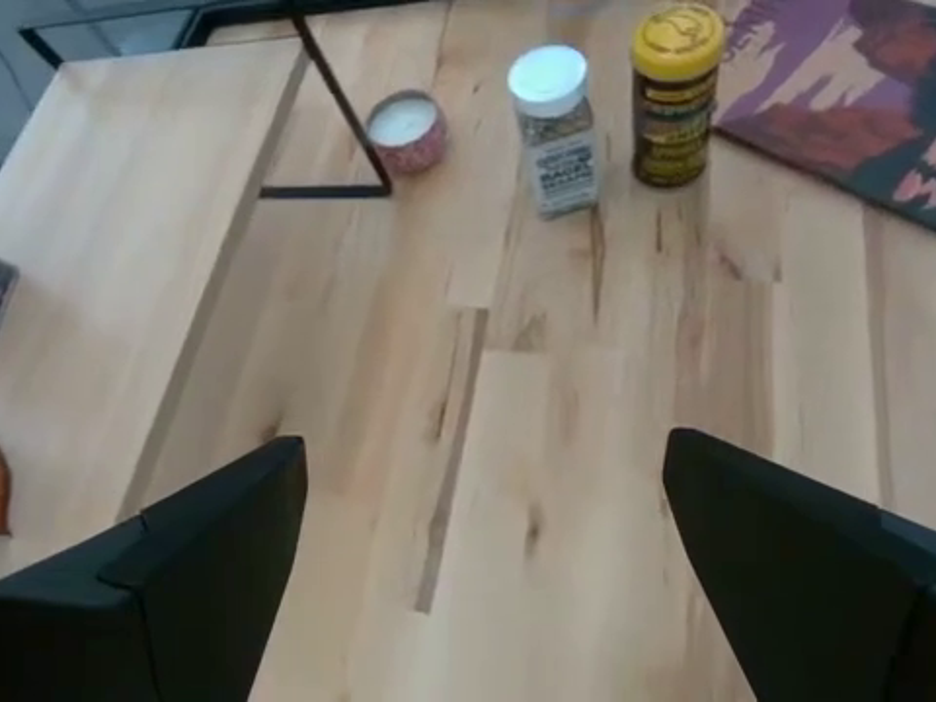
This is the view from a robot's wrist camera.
In the wrist view, the vertical jog that puts the tool tip in line with the yellow-lidded spice jar at pixel (677,38) is 10 cm up.
From the hand's current position, the yellow-lidded spice jar at pixel (677,38) is to the right.
Along the gripper's pointing direction, the yellow-lidded spice jar at pixel (677,38) lies ahead of the fingertips by 28 cm.
